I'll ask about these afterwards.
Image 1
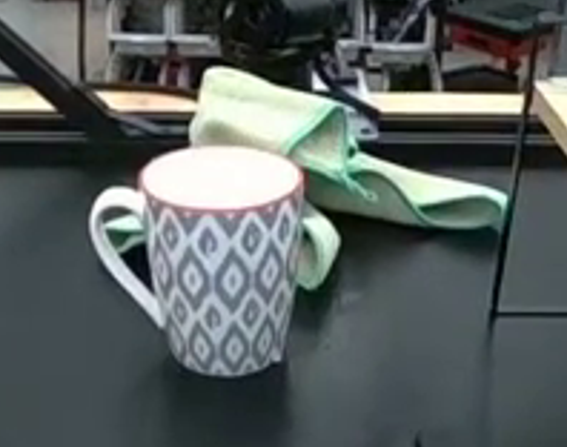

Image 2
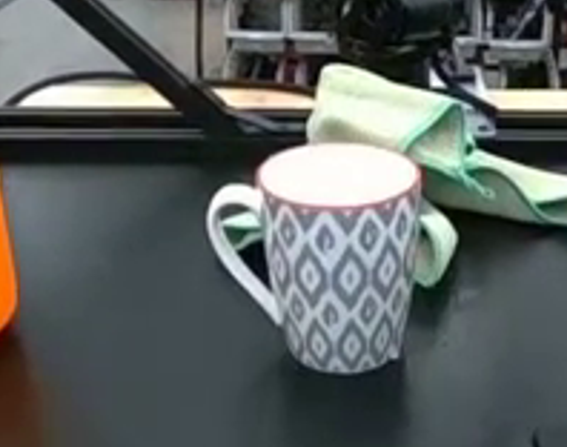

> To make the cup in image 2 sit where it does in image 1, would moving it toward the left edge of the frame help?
yes
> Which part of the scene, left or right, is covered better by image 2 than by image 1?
left
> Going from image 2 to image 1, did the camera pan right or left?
right
